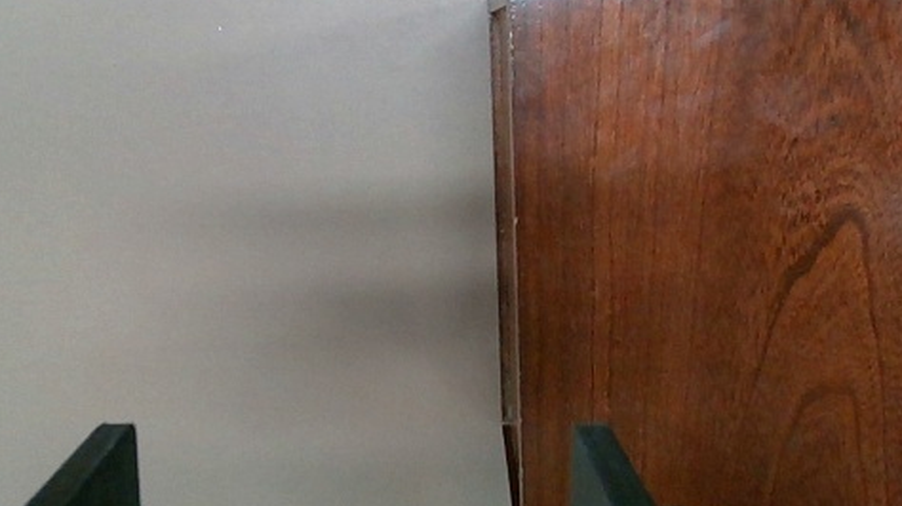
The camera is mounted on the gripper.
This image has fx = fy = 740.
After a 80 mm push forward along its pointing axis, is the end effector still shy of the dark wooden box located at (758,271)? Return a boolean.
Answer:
true
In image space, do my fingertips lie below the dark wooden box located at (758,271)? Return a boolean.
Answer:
true
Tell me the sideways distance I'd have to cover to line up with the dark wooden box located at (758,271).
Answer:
right: 18.1 cm
